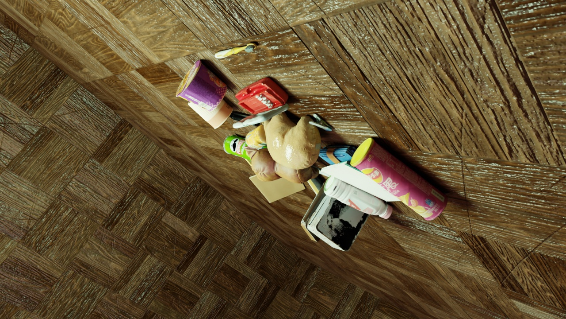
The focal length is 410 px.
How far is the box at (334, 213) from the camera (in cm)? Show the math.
Opposite edges: (309, 207), (357, 236)
Actual size across the view ≈ 16.9 cm
Size in the image = √((357 - 309)² + (236 - 207)²) = 56 px
Distance from the camera = focal length · actual size / size in the image = 410 · 16.9 / 56 = 123.7 cm
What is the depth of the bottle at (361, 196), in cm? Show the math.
Opposite edges: (324, 183), (391, 214)
Actual size across the view ≈ 20.3 cm
Size in the image = √((391 - 324)² + (214 - 183)²) = 74 px
Distance from the camera = focal length · actual size / size in the image = 410 · 20.3 / 74 = 112.5 cm
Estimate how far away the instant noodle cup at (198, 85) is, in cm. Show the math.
Opposite edges: (184, 76), (220, 102)
Actual size across the view ≈ 11.6 cm
Size in the image = √((220 - 184)² + (102 - 76)²) = 44 px
Distance from the camera = focal length · actual size / size in the image = 410 · 11.6 / 44 = 108.1 cm
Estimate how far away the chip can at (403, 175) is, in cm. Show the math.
Opposite edges: (356, 148), (442, 212)
Actual size across the view ≈ 22.6 cm
Size in the image = √((442 - 356)² + (212 - 148)²) = 107 px
Distance from the camera = focal length · actual size / size in the image = 410 · 22.6 / 107 = 86.6 cm
